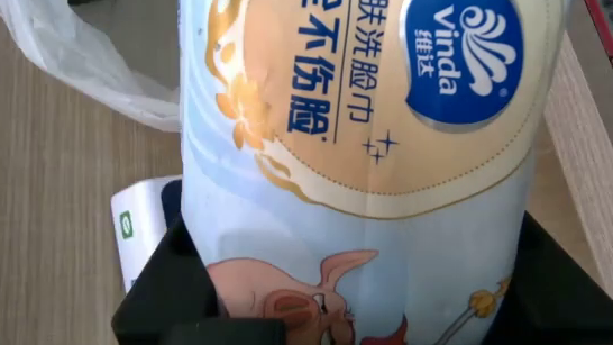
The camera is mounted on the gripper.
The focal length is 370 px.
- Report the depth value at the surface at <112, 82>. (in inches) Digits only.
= 9.4
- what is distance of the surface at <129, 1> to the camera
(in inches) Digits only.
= 11.8
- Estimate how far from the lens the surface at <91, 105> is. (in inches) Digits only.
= 10.6
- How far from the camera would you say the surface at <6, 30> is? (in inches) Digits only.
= 9.6
